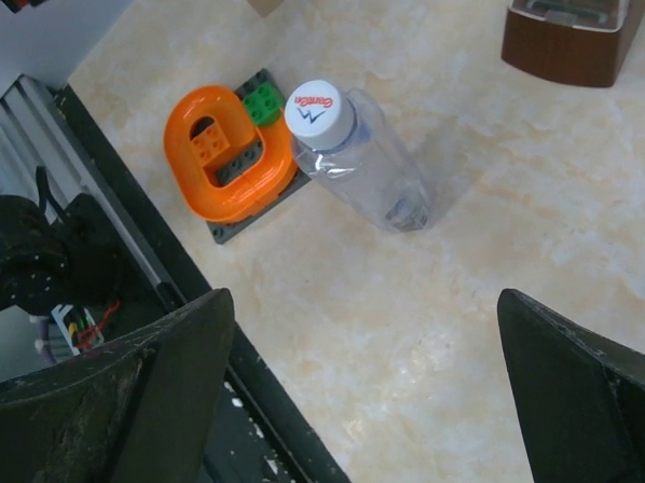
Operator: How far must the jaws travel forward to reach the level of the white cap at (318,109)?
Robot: 113 mm.
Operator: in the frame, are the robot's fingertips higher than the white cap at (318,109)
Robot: No.
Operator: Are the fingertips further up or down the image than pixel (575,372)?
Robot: Up.
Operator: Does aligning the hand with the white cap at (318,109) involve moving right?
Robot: No.
